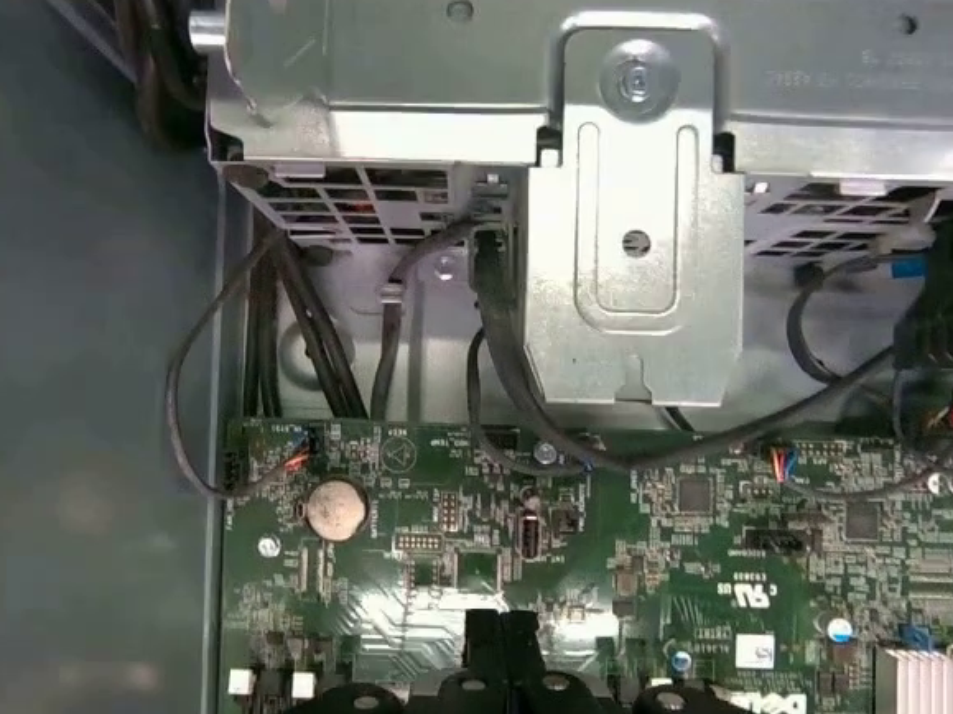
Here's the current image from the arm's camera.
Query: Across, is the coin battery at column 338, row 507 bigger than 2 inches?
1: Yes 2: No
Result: 2: No
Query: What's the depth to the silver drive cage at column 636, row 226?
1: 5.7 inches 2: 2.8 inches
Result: 1: 5.7 inches
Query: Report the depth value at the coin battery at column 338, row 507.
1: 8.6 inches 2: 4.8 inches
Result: 1: 8.6 inches
